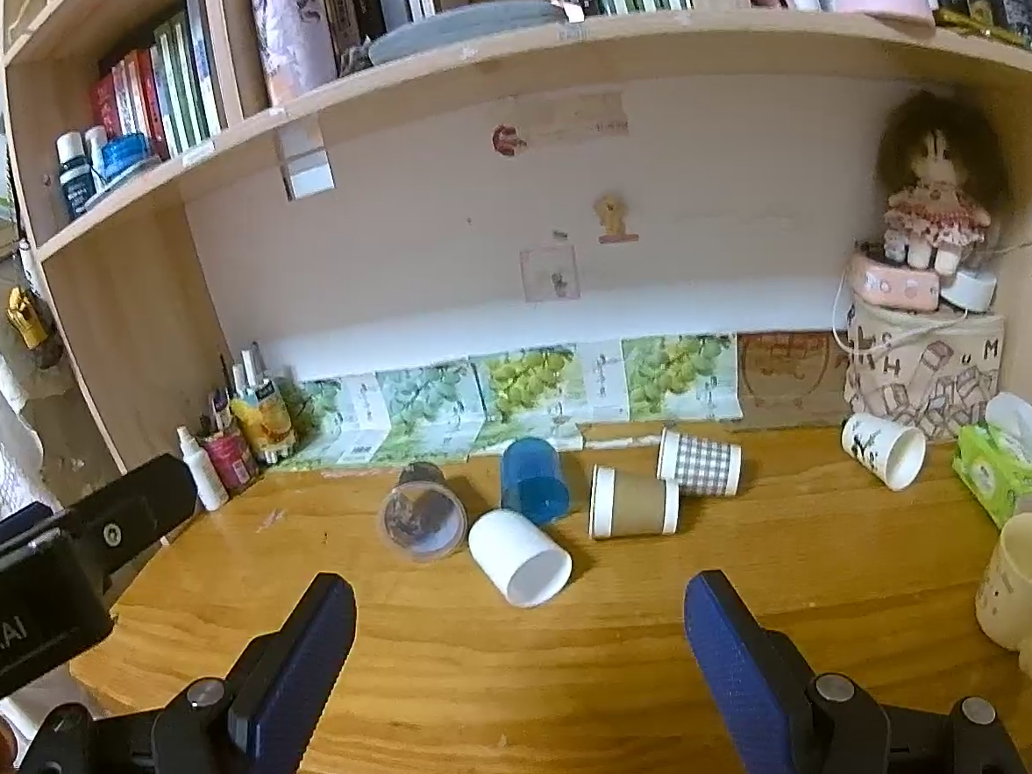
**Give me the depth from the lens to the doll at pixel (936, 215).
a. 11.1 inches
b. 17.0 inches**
b.

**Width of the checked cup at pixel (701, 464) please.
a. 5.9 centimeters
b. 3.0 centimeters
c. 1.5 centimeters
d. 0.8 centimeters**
a.

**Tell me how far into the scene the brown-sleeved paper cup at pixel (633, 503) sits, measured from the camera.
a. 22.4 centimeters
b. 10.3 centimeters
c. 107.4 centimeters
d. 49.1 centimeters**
d.

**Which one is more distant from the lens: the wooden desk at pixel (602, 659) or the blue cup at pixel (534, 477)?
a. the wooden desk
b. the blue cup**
b.

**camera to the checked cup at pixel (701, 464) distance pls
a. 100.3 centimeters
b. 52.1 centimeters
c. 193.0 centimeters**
b.

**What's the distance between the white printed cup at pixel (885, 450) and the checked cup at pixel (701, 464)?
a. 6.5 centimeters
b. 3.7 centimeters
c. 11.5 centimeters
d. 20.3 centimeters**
d.

